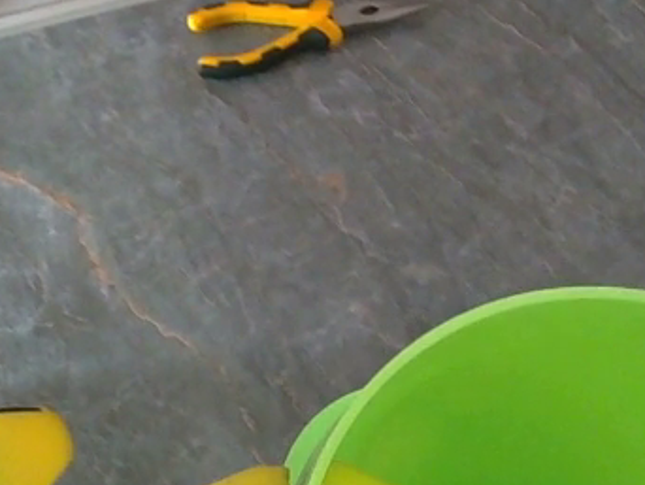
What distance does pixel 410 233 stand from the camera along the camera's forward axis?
1.457ft

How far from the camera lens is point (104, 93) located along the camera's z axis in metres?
0.469

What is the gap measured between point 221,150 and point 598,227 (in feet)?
0.776

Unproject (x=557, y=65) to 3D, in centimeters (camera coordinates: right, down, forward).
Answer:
(15.8, -12.0, 49.7)

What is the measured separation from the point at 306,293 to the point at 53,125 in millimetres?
193

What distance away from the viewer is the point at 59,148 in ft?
1.485

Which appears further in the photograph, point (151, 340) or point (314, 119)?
point (314, 119)

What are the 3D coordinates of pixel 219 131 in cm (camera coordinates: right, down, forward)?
(-6.5, -7.0, 46.3)

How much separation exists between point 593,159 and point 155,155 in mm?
276

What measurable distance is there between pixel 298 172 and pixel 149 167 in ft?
0.301

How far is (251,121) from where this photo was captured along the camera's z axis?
18.39 inches

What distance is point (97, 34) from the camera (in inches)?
19.09

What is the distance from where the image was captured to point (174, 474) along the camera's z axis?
385mm

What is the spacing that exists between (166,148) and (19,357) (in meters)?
0.151

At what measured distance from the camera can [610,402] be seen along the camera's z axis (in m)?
0.117

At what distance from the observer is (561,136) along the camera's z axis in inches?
18.73

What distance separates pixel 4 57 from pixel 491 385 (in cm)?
45.2

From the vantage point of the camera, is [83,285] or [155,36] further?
[155,36]

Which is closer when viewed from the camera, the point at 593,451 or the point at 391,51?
the point at 593,451

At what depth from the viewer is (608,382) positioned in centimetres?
11.4

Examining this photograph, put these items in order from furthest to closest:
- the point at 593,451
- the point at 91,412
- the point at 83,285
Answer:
the point at 83,285 > the point at 91,412 > the point at 593,451

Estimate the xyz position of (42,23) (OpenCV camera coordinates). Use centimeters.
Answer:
(-18.9, -14.8, 48.8)

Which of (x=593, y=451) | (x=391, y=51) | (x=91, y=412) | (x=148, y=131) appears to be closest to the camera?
(x=593, y=451)
